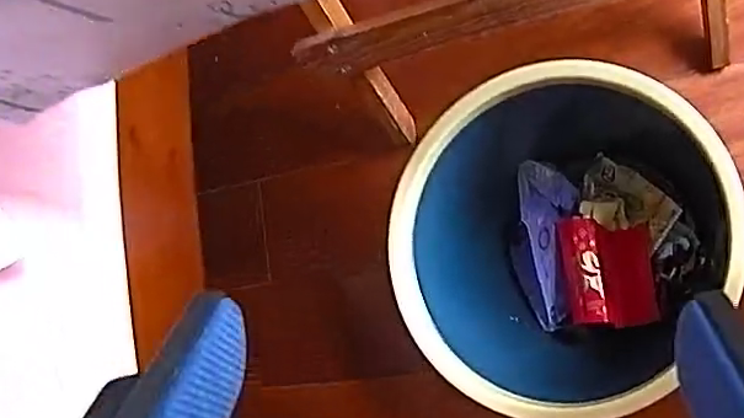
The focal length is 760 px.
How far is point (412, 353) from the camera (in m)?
0.74
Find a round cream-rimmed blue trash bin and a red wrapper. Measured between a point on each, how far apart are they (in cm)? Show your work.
Round cream-rimmed blue trash bin: at (454, 209), depth: about 57.3 cm
Red wrapper: at (604, 264), depth: about 61.5 cm
Gap across the image: about 13.7 cm
Depth gap = 61.5 - 57.3 = 4.2 cm
Straight-line distance = sqrt(gap across the image^2 + depth gap^2) = sqrt(13.7^2 + 4.2^2) = 14.3 cm
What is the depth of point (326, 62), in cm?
67.1
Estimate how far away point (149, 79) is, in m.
0.65
